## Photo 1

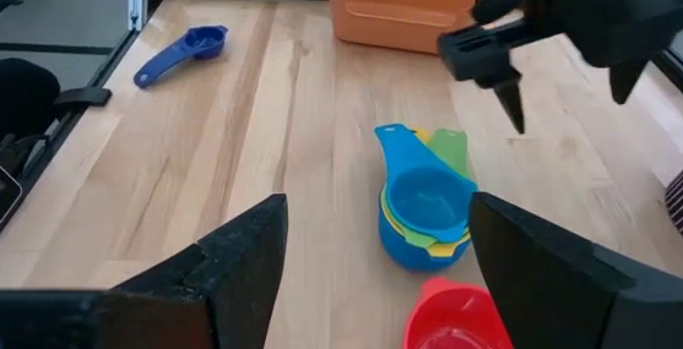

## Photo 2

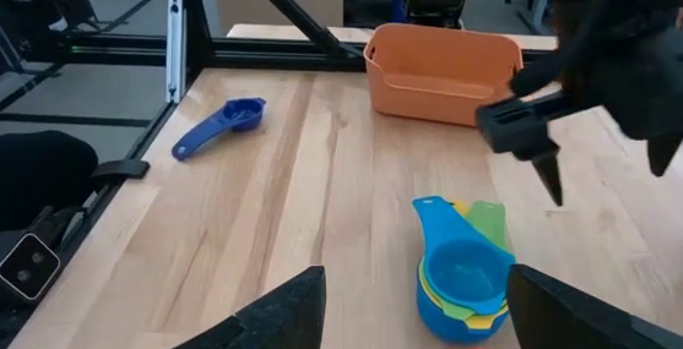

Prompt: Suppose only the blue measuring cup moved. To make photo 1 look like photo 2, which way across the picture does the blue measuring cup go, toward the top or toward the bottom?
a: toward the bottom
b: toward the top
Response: a

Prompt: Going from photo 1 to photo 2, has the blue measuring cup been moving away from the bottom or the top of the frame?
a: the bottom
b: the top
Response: b

